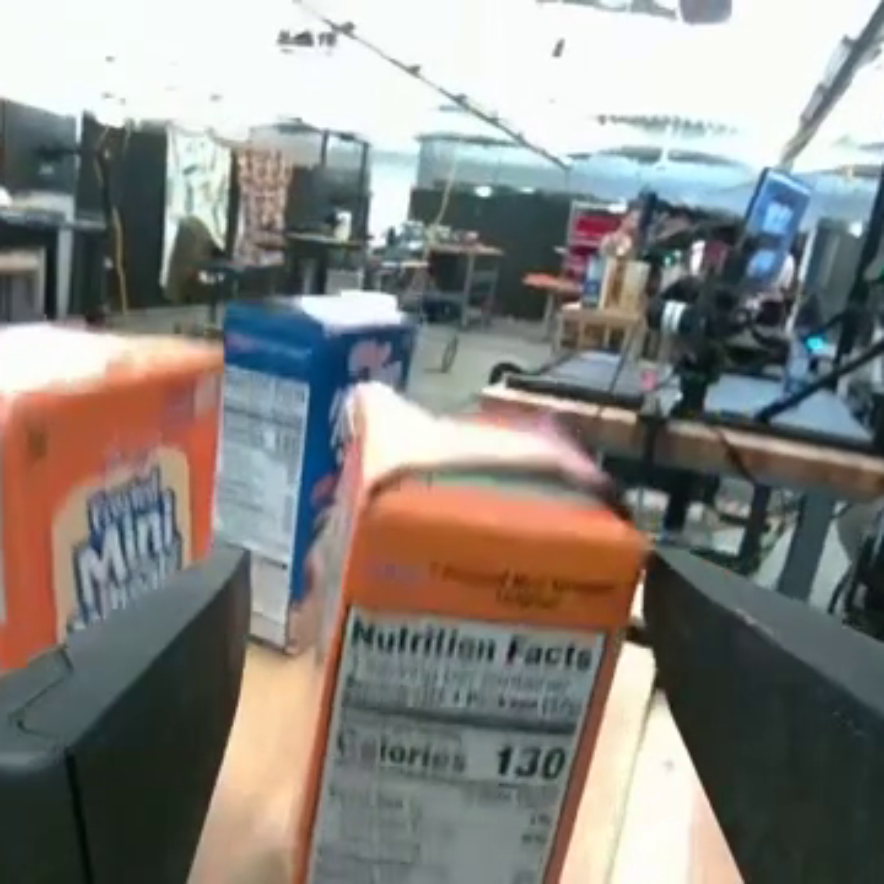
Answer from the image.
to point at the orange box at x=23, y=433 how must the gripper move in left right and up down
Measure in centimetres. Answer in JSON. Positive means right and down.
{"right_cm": -7.1, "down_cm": -1.2}
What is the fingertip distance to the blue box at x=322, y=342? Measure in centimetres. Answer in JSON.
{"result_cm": 16.5}
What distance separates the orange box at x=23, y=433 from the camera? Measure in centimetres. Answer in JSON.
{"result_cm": 13.3}
